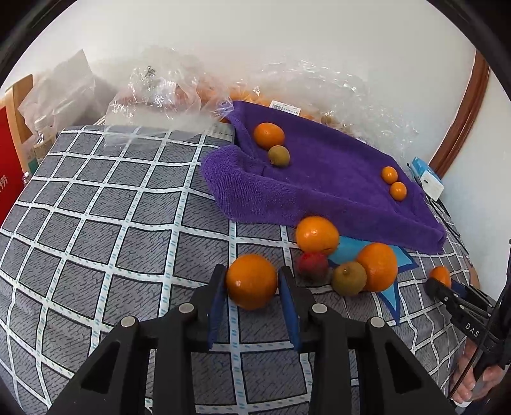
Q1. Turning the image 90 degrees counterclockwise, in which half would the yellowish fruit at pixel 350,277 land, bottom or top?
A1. top

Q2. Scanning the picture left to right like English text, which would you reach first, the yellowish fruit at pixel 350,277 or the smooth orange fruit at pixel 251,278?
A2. the smooth orange fruit

